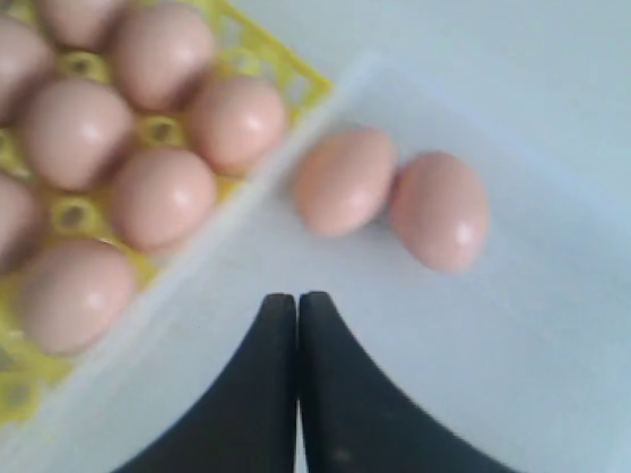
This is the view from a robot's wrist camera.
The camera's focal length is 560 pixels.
Q: Measuring x from the photo's centre, increasing to the right, is the brown egg at [440, 207]'s horizontal error positive or negative?
A: positive
Q: With x growing to the right, is centre_x minus the brown egg at [440, 207]'s x greater than zero?
A: no
